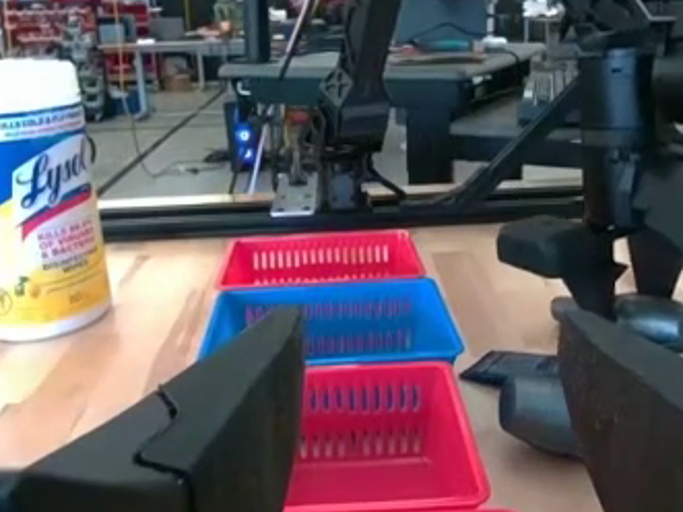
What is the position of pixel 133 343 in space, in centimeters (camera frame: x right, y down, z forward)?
(-16.4, 6.9, 54.0)

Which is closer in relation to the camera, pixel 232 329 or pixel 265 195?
pixel 232 329

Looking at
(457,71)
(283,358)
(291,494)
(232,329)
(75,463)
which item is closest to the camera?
(75,463)

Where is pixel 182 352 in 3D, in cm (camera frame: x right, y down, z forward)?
(-12.1, 7.3, 52.3)

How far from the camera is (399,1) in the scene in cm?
63.3

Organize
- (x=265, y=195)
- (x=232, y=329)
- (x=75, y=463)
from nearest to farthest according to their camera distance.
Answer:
(x=75, y=463), (x=232, y=329), (x=265, y=195)

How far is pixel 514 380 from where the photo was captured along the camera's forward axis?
1.240ft

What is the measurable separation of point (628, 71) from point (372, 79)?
1.071 ft

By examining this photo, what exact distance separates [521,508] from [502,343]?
0.174 meters

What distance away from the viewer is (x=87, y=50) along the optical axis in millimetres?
4456

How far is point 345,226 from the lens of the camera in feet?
2.654

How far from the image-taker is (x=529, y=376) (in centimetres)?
38.0

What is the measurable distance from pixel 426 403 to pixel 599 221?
0.550ft

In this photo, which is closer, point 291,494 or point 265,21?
point 291,494

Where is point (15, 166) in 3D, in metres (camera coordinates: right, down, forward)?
(-0.242, -0.067, 0.504)

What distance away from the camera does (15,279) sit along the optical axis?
535mm

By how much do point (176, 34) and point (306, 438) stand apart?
14.904 ft

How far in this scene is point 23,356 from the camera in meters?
0.535

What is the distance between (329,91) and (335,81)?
16 mm

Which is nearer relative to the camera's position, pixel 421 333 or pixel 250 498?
pixel 250 498

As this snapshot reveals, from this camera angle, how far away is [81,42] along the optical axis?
4.432 meters

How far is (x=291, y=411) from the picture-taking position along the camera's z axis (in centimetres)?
9.7

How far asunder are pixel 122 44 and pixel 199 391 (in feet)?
15.842
